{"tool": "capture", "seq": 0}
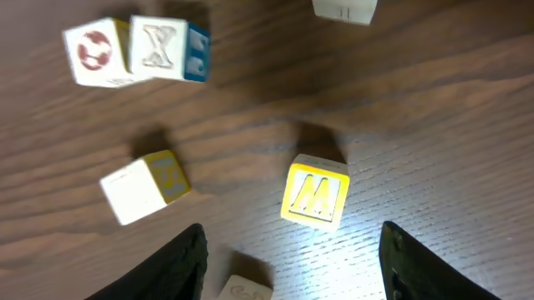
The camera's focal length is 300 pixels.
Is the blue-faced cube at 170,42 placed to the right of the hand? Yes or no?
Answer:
No.
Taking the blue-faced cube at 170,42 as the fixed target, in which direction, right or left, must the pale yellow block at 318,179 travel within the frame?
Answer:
left
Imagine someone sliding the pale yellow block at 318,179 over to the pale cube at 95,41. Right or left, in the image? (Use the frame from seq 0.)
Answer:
left
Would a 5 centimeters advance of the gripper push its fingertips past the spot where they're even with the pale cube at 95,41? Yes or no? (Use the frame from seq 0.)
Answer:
No.
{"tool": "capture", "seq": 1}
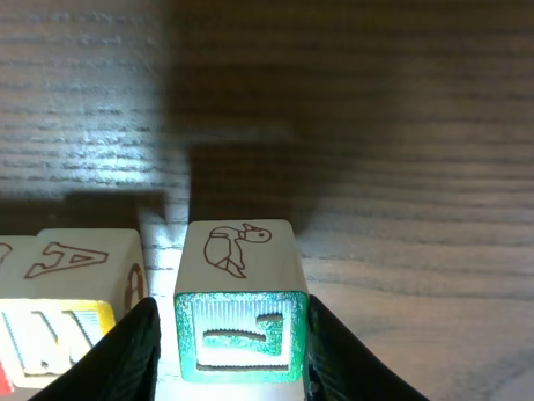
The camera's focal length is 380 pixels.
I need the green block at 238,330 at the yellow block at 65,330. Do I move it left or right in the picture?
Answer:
left
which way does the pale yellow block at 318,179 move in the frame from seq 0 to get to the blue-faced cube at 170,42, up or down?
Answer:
up
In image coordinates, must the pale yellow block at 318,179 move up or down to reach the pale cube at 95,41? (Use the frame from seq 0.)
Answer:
up
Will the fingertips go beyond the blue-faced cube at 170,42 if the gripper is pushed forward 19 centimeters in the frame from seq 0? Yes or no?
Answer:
Yes.
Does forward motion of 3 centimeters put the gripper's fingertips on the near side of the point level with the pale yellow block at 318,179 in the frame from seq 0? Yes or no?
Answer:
Yes.
